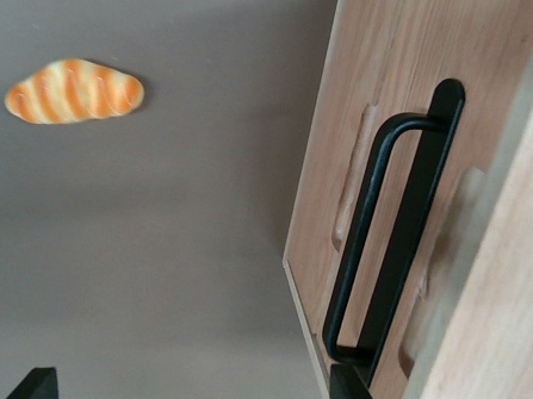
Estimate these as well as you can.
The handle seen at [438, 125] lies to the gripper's right.
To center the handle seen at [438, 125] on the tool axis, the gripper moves 0.12m to the right and 0.08m up.
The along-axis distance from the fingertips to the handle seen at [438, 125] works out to 0.09m.
